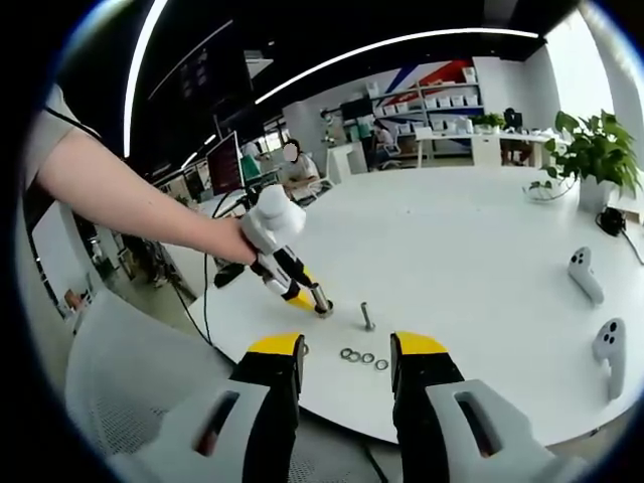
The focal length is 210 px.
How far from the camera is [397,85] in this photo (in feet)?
14.11

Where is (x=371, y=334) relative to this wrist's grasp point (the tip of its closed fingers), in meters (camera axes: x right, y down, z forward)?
(0.040, 0.090, 0.181)

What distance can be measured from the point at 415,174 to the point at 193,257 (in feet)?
7.10

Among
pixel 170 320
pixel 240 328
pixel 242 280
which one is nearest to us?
pixel 240 328

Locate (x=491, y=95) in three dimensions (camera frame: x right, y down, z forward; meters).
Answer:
(3.512, -3.371, 3.045)

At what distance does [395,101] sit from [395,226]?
554.8 centimetres

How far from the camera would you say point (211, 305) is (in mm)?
486

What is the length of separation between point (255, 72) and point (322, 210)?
426.2 centimetres

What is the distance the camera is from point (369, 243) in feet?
1.80

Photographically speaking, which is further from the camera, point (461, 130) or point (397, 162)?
point (397, 162)

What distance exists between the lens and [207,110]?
11.282 feet

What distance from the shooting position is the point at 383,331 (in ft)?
1.01

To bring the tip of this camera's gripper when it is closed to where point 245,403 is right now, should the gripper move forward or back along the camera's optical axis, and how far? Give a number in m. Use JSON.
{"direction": "back", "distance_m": 0.078}

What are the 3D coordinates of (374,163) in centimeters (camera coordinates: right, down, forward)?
(74.2, -160.8, 415.2)

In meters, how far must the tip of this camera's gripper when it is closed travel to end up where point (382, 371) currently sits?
0.18

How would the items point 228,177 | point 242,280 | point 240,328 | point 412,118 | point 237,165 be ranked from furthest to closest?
point 412,118 > point 228,177 > point 237,165 > point 242,280 > point 240,328

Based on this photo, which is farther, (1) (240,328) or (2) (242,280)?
(2) (242,280)

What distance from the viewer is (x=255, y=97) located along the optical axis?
12.747ft

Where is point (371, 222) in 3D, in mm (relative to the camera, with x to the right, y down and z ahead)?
(101, -57, 648)

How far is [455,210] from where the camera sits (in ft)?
1.89

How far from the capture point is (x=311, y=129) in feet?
17.56

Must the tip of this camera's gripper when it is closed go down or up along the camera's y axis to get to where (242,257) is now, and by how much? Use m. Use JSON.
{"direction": "up", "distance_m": 0.034}

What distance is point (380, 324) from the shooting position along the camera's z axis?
32.1 centimetres

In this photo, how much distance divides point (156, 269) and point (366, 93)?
623.9 cm

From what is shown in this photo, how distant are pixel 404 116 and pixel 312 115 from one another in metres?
2.50

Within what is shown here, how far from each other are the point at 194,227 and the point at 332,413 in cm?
29.8
